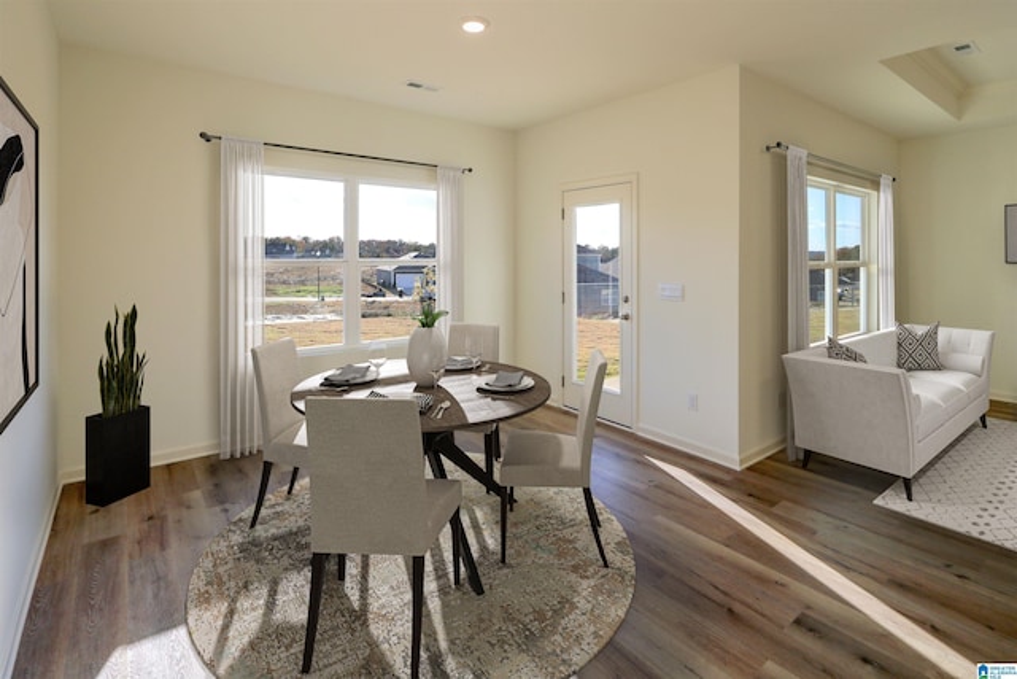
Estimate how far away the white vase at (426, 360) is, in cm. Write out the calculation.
Edge pixels: (426, 327), (426, 387)
Actual size ~ 29.2 cm
Size in pixels = 387 - 327 = 60 px
Focal length ~ 540 px
Depth = focal length * actual size / size in pixels = 540 * 29.2 / 60 = 262.8 cm
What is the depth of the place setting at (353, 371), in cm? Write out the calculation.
Edge pixels: (321, 382), (380, 369)
Actual size ~ 30.4 cm
Size in pixels = sqrt((380 - 321)**2 + (382 - 369)**2) = 60 px
Depth = focal length * actual size / size in pixels = 540 * 30.4 / 60 = 273.6 cm
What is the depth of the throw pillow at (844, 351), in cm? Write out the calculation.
Edge pixels: (827, 338), (867, 362)
Actual size ~ 31.8 cm
Size in pixels = sqrt((867 - 827)**2 + (362 - 338)**2) = 47 px
Depth = focal length * actual size / size in pixels = 540 * 31.8 / 47 = 365.4 cm
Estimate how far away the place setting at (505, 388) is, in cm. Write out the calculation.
Edge pixels: (477, 384), (534, 386)
Actual size ~ 28.3 cm
Size in pixels = sqrt((534 - 477)**2 + (386 - 384)**2) = 57 px
Depth = focal length * actual size / size in pixels = 540 * 28.3 / 57 = 268.1 cm
